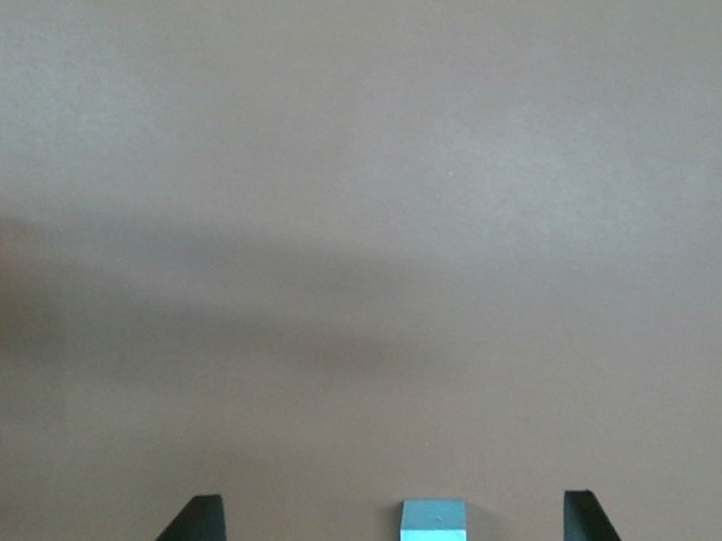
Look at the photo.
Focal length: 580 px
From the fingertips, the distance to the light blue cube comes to 413 millimeters.
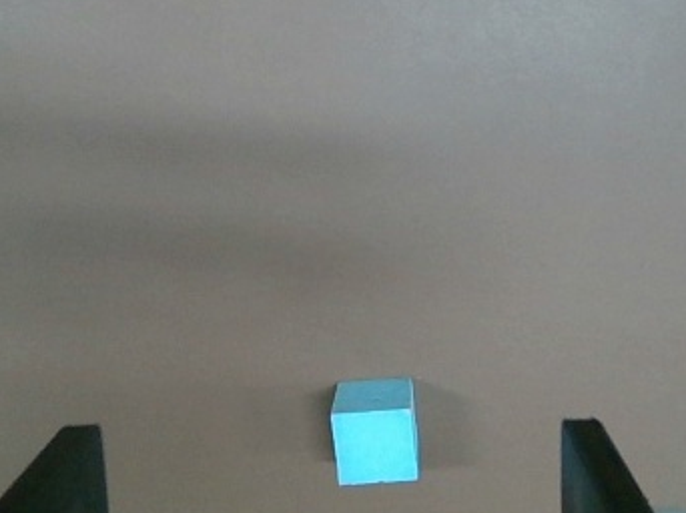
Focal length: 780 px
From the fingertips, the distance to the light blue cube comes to 441 millimeters.
